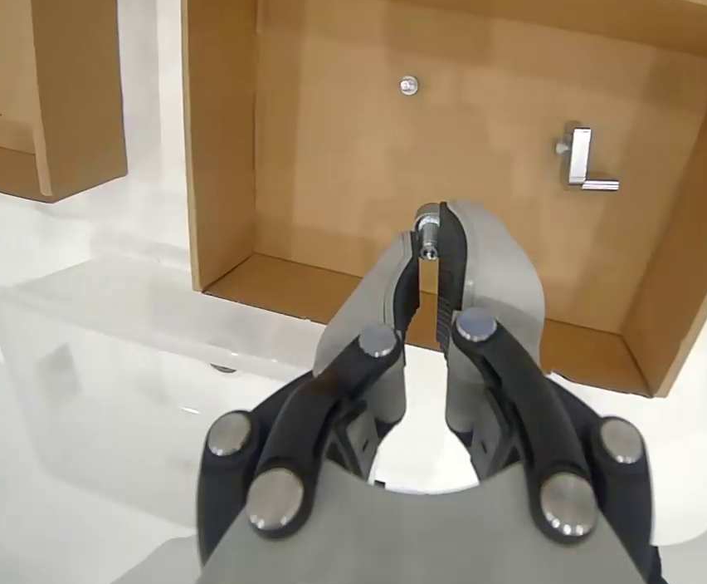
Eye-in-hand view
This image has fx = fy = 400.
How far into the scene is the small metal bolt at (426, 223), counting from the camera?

about 12.3 centimeters

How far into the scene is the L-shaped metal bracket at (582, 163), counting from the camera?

about 21.7 centimeters

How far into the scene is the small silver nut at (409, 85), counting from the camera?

about 23.6 centimeters

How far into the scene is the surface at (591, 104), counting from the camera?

about 21.8 centimeters

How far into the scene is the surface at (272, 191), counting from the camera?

about 30.8 centimeters

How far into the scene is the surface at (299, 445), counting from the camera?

about 7.4 centimeters

